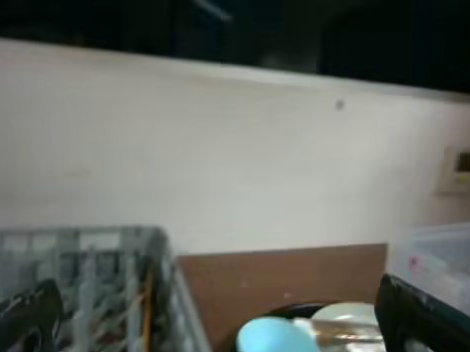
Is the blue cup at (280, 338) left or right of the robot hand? For the blue cup at (280, 338), it's right.
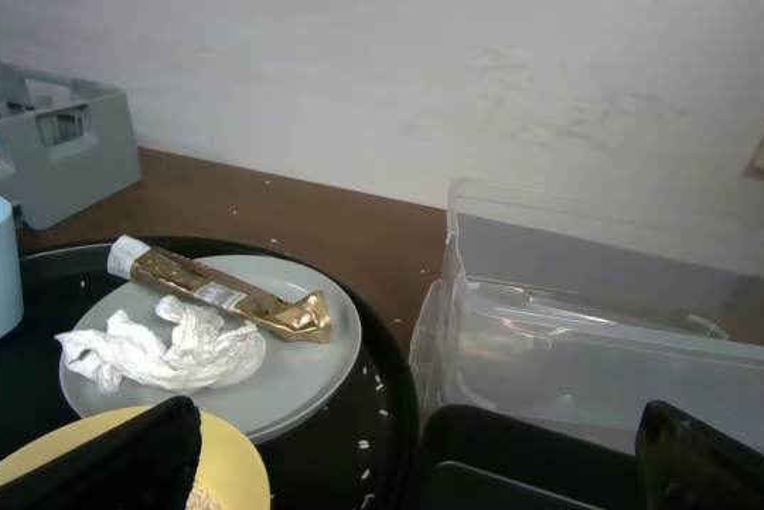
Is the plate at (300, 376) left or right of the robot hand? For the plate at (300, 376), it's left.
